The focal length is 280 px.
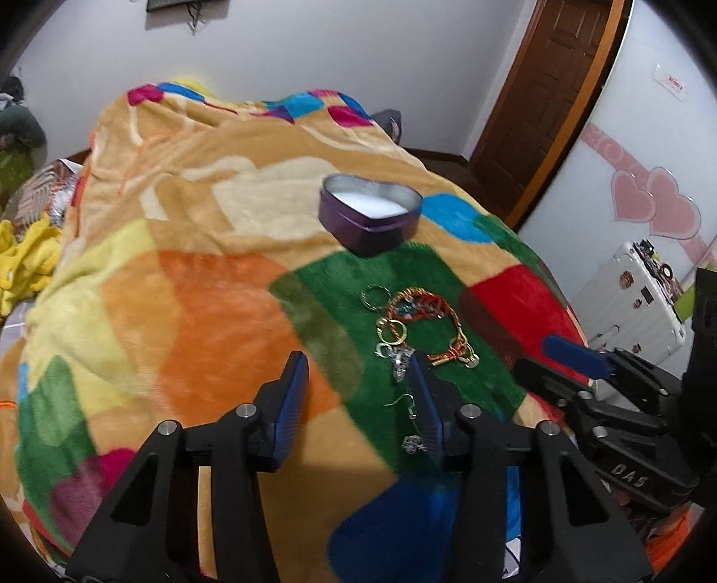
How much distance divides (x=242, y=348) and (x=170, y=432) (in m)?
0.070

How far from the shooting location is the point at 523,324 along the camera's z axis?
0.212 meters

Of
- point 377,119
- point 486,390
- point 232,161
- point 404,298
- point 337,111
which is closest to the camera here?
point 486,390

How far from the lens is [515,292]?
9.21 inches

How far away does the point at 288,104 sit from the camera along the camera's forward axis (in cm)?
64.4

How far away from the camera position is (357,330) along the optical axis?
0.180 m

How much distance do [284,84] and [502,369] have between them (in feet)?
5.086

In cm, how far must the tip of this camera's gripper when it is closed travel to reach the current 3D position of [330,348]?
3.6

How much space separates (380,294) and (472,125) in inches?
89.22

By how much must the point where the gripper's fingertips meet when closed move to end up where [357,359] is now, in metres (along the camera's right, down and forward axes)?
(-0.001, 0.008, 0.033)

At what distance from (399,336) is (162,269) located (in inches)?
6.50

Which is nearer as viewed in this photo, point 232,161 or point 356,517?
point 356,517

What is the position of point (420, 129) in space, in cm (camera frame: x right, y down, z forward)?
(44.0, -113.9, 170.6)

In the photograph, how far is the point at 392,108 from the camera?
58.53 inches

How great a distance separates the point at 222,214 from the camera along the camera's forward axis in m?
0.232

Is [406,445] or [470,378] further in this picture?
[470,378]

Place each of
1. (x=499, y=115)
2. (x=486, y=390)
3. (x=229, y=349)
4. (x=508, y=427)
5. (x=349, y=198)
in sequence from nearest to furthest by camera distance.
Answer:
(x=508, y=427) < (x=229, y=349) < (x=486, y=390) < (x=349, y=198) < (x=499, y=115)

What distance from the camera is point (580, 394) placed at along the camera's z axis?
0.096 meters

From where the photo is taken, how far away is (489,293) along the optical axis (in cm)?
22.6

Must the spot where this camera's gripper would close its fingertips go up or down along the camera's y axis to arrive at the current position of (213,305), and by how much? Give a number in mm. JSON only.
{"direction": "up", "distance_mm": 26}

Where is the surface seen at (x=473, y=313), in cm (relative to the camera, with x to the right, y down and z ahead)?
(9.3, 2.0, 21.1)

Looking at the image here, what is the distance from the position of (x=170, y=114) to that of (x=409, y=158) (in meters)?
0.560

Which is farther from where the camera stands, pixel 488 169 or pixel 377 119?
pixel 488 169

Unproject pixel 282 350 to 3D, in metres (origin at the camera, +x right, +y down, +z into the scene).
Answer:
(-0.041, 0.033, 0.142)

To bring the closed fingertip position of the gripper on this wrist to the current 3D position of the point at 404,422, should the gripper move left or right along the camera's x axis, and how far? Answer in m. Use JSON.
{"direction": "right", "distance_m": 0.025}

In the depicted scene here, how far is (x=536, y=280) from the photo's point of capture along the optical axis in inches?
10.14

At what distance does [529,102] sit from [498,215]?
89.3cm
